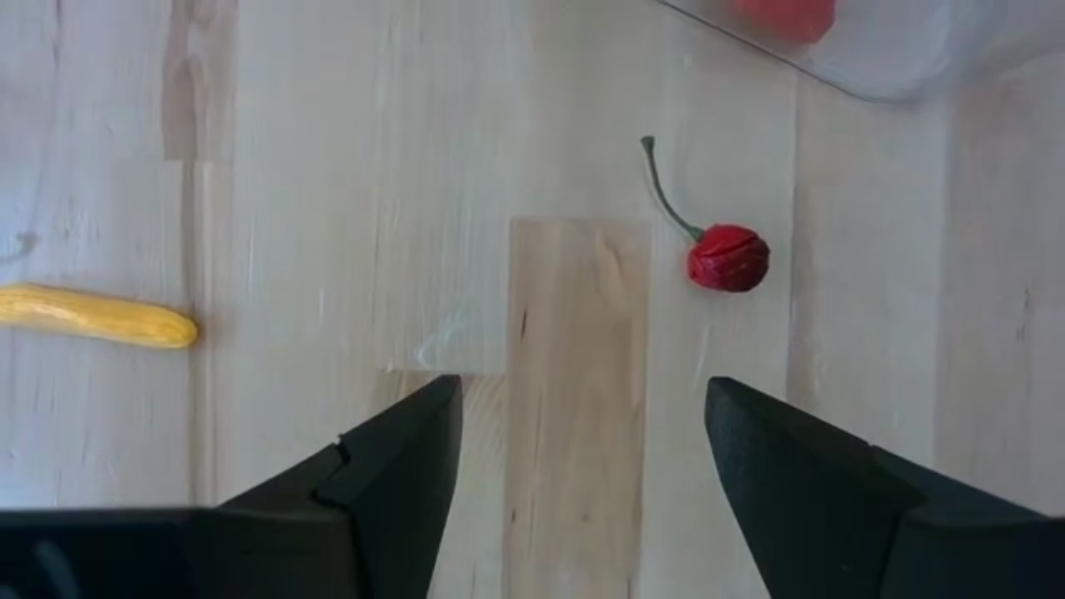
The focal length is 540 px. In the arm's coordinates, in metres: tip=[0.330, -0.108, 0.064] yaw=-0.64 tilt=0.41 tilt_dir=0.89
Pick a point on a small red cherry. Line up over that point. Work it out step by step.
Small red cherry: at (729, 258)
Where the gripper would land: (567, 377)
Error right in the picture ~ 0.046 m
Error up in the picture ~ 0.034 m
Picture right, in the arm's axes = (cos(yaw), sin(yaw)) = (cos(-0.64), sin(-0.64)) = (0.802, -0.597)
Picture up, in the arm's axes = (-sin(yaw), cos(yaw)) = (0.597, 0.802)
Move = error right * picture right + error up * picture up = 0.046 * (0.802, -0.597) + 0.034 * (0.597, 0.802) = (0.057, 0.000) m
Target = tip + move = (0.330, -0.108) + (0.057, 0.000) = (0.387, -0.108) m
Length of the move = sqrt(0.057**2 + 0.000**2) = 0.057 m
Lined up to begin with (within 0.02 m)? 0.057 >= 0.02, so no
